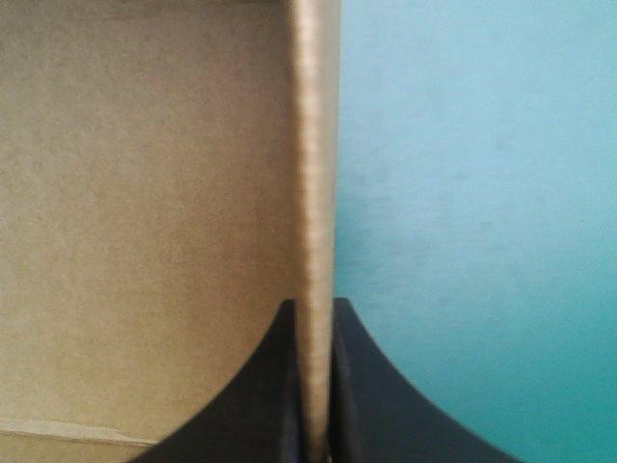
Operator: Camera distance of the spot at pixel x=425, y=129, in inches?
Robot: Approximately 9.6 inches.
Operator: What distance is the spot at pixel x=452, y=100 from the camera at, in inches?
Robot: Approximately 9.6 inches.
Operator: Which is further off, the spot at pixel x=423, y=170 or the spot at pixel x=431, y=406?
Robot: The spot at pixel x=423, y=170.
Operator: Please tell me the depth of the spot at pixel x=351, y=116 as seen from the camera. (Unit: inches)
Robot: Approximately 9.5 inches.
Operator: How far off is the spot at pixel x=419, y=94 from whoever took this picture, in inches?
Robot: Approximately 9.5 inches.
